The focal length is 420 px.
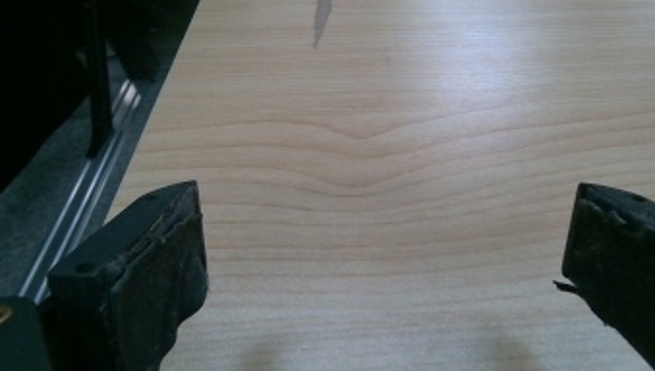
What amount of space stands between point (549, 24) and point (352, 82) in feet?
0.335

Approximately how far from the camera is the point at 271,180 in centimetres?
14.4

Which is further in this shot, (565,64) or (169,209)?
(565,64)

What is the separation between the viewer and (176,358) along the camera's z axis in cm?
10.7

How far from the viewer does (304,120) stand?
0.163 metres

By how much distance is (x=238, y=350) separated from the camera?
0.352 feet

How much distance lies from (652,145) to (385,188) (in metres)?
0.096

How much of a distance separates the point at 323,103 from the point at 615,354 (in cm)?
12.5

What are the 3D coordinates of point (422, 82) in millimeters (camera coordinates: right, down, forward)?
(40, -43, 174)

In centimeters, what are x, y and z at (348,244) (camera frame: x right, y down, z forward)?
(0.6, 1.8, 12.6)

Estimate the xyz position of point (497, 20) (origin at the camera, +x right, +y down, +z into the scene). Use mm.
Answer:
(82, -80, 201)

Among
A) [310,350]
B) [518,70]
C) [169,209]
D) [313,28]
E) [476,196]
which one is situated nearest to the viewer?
[169,209]

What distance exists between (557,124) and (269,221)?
0.110 metres

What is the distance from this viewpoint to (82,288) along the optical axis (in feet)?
0.194

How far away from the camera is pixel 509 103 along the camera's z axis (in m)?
0.161

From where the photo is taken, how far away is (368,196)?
0.449ft

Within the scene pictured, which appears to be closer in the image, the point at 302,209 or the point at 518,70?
the point at 302,209

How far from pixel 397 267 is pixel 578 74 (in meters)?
0.120

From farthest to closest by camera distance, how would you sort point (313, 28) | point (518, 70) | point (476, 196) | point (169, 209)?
point (313, 28) → point (518, 70) → point (476, 196) → point (169, 209)

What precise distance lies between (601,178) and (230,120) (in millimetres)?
134

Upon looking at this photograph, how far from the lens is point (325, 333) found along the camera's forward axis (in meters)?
0.109

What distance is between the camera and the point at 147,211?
7.9 cm

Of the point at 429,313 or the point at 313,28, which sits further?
the point at 313,28
